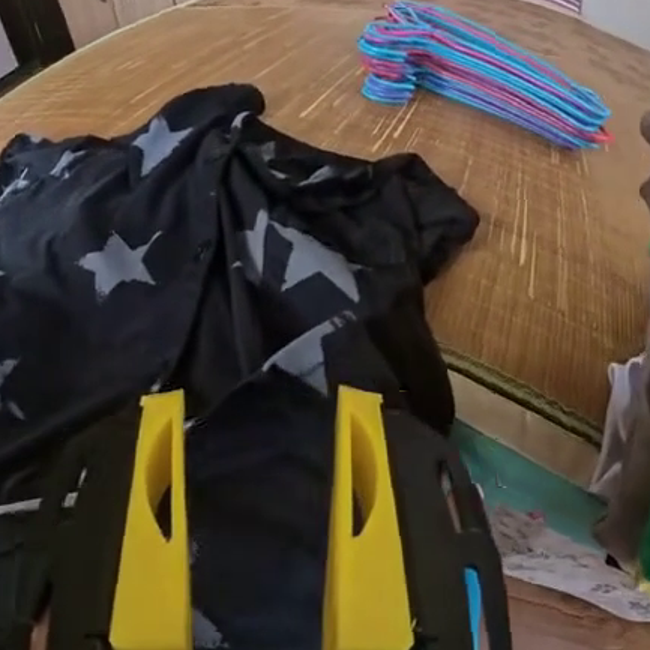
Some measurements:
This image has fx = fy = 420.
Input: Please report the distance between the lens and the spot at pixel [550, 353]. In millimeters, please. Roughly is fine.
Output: 498
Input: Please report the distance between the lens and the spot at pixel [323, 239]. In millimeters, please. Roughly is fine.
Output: 504
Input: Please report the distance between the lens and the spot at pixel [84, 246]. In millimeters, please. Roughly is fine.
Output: 523
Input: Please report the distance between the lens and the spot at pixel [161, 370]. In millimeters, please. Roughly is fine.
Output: 406
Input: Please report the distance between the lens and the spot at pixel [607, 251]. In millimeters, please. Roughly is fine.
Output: 642
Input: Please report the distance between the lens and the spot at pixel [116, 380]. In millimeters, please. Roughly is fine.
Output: 398
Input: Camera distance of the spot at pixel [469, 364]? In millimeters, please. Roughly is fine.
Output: 471
